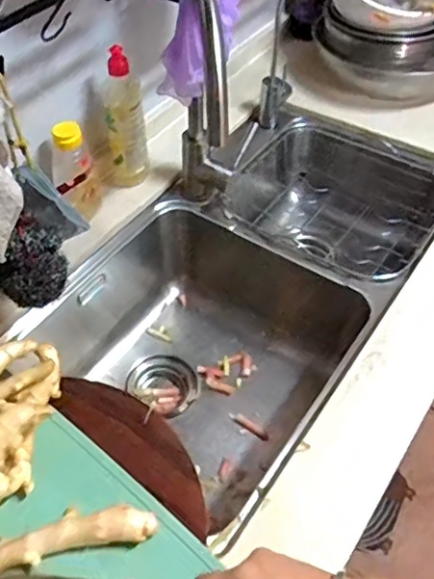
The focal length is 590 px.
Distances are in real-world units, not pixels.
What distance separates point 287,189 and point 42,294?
0.60 m

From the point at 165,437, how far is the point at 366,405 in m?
0.25

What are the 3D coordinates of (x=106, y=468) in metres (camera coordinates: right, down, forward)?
(-0.110, 0.177, 0.583)

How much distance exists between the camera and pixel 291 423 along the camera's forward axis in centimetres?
88.2

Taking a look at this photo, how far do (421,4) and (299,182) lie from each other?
0.35 m

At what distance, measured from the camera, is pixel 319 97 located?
1071mm

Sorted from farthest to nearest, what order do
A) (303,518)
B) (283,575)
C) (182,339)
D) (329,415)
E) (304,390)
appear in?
(182,339) > (304,390) > (329,415) > (303,518) > (283,575)

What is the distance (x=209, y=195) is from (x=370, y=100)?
36.2 centimetres

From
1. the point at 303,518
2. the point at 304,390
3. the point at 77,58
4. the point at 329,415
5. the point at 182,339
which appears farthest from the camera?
the point at 182,339

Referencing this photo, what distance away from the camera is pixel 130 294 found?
3.381 feet

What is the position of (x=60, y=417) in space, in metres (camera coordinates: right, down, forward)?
(-0.165, 0.134, 0.611)

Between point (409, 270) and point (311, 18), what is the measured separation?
569 mm

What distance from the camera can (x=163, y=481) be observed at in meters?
0.58

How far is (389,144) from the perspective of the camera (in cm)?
102.8

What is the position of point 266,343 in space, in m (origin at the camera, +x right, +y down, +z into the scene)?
(0.077, 0.085, 0.958)

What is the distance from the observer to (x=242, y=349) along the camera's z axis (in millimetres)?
970

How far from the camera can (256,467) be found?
0.84m

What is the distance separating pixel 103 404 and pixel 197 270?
0.41 m

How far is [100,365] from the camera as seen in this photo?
0.96 m

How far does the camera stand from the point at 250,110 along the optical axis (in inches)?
42.72

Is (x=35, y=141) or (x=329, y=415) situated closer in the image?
(x=329, y=415)

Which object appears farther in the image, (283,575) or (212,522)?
(212,522)

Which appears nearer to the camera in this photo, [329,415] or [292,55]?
[329,415]
